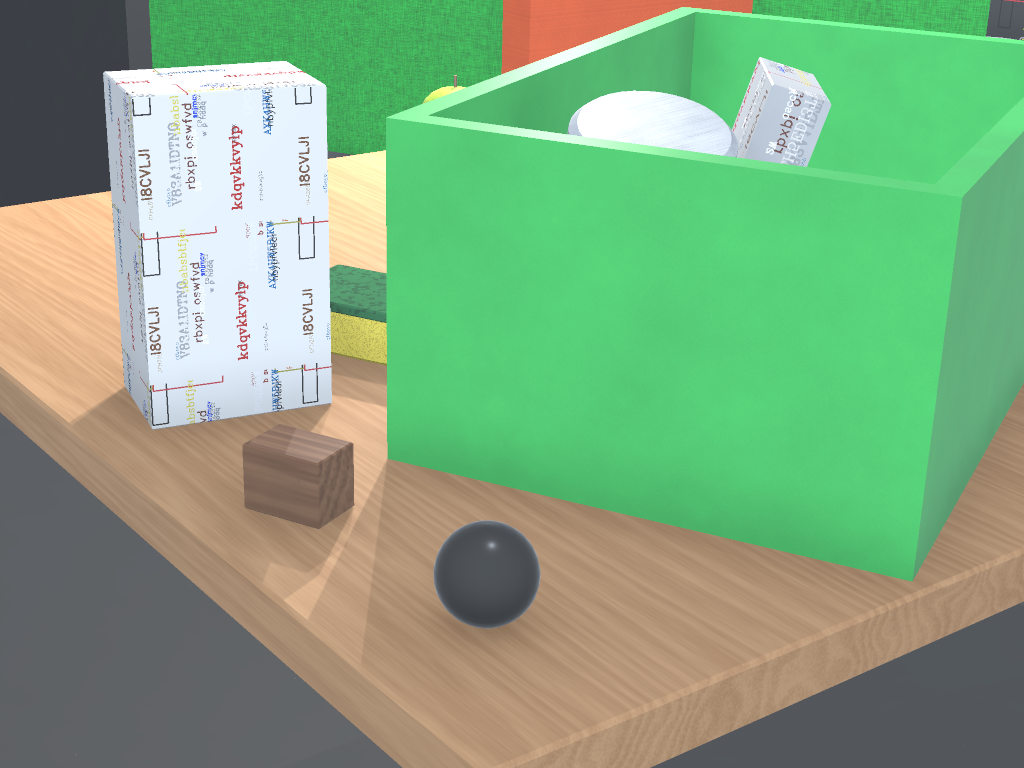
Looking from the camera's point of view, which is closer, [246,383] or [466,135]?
[466,135]

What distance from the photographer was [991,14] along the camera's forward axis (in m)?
1.273

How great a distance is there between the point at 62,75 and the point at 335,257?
131.2cm

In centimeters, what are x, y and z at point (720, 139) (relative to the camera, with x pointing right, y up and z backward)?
(10.3, 12.1, -81.2)

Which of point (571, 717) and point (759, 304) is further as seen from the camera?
point (759, 304)

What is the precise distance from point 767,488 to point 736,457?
0.019m

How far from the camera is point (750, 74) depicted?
3.426ft

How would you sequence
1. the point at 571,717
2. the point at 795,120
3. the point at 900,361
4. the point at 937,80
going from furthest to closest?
1. the point at 937,80
2. the point at 795,120
3. the point at 900,361
4. the point at 571,717

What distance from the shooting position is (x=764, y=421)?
0.711 metres

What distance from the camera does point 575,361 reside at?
744 mm

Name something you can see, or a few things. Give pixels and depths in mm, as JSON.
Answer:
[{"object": "ball", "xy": [486, 574], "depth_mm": 636}]

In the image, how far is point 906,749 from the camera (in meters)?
1.682

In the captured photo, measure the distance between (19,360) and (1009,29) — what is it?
2.592 feet

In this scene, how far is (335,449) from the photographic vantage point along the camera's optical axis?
739 millimetres

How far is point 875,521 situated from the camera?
2.308ft

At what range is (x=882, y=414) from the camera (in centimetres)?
68.6

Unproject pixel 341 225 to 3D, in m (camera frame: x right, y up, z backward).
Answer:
(-0.123, 0.114, -1.181)

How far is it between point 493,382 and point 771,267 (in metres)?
0.150
